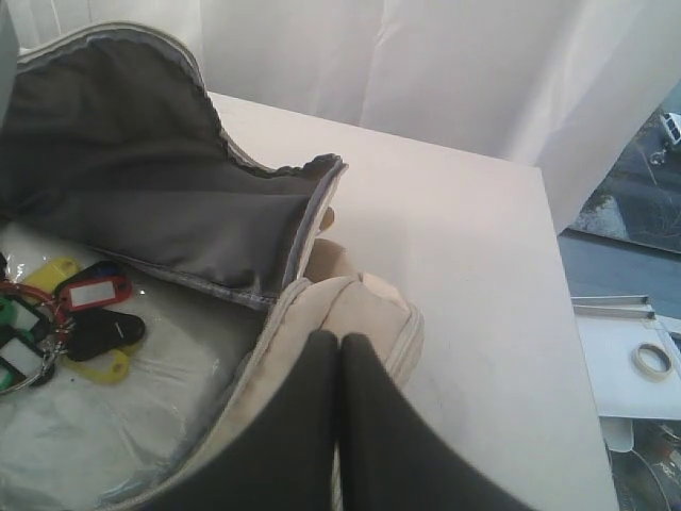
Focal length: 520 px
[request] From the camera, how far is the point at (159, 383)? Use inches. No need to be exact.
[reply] Depth: 14 inches.
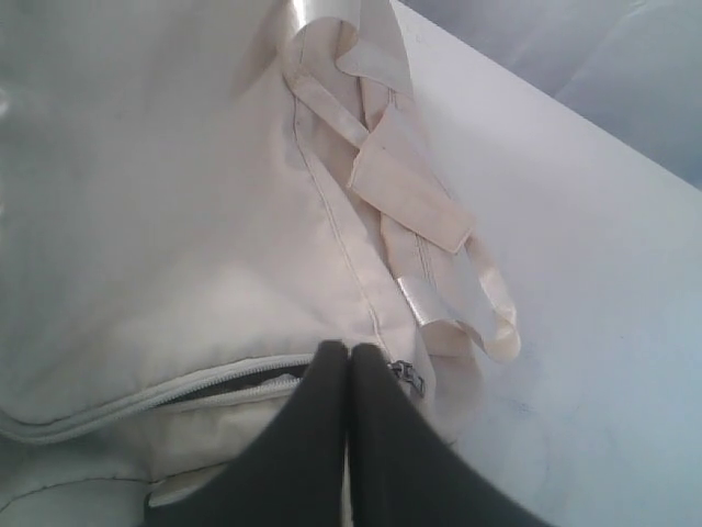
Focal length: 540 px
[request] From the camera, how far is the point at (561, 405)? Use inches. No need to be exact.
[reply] Depth: 19 inches.
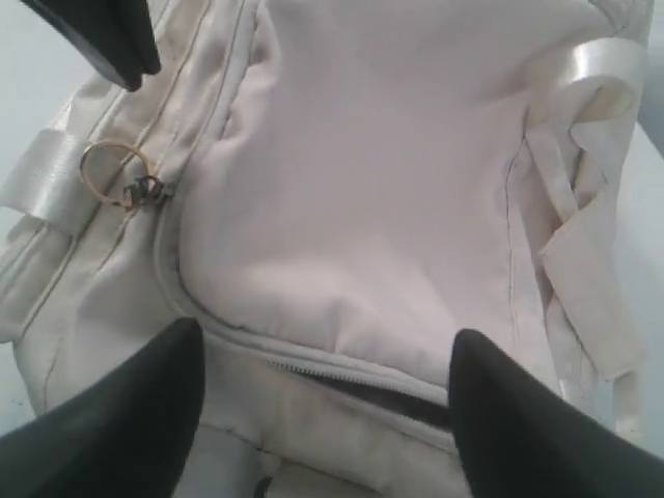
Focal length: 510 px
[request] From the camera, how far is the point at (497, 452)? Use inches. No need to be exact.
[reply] Depth: 4 inches.
